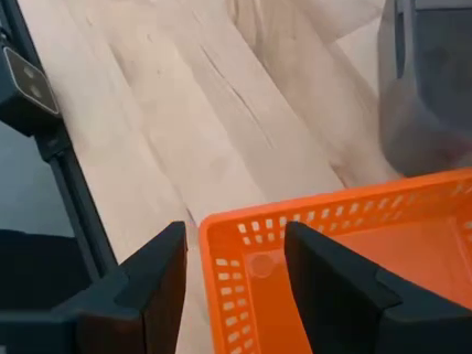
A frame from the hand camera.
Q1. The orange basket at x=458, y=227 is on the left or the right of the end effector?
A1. right

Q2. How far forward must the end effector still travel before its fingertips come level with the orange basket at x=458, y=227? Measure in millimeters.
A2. 80

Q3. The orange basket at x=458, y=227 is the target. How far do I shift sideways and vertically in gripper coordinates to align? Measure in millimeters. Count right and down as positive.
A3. 130, 43

